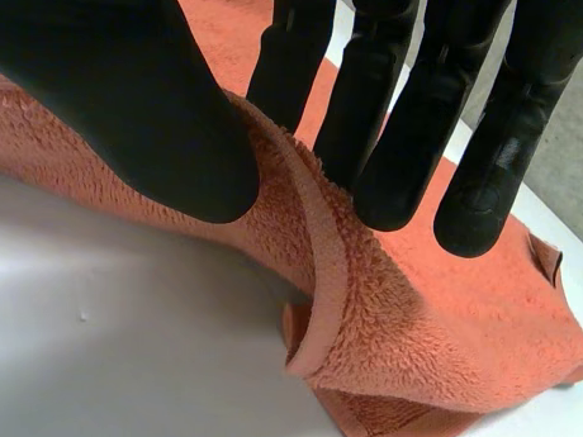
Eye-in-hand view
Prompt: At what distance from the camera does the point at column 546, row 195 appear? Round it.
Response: 63 cm.

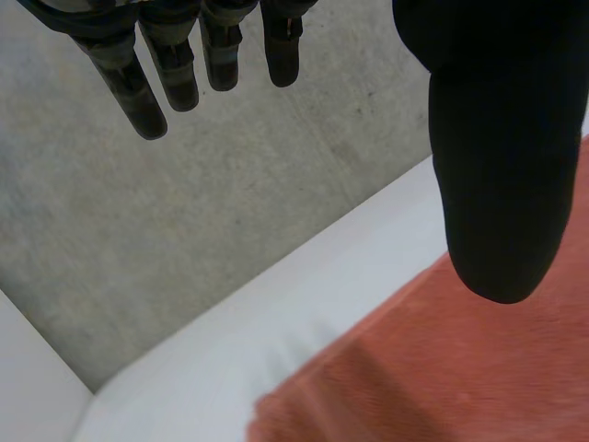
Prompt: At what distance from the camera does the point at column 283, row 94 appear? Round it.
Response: 65 cm.

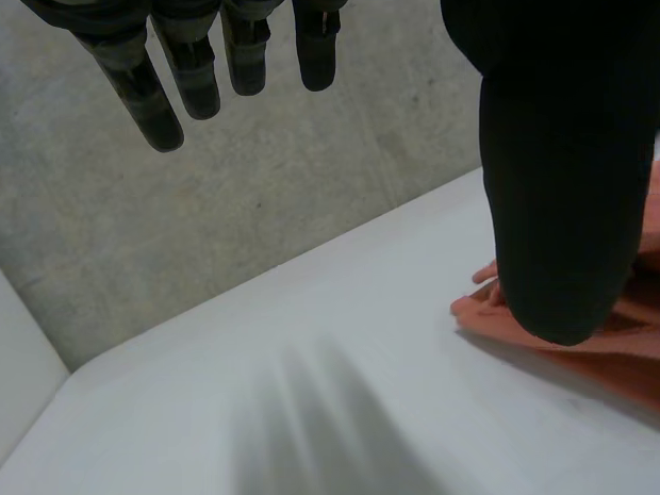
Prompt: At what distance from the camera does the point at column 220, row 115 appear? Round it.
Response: 62 cm.

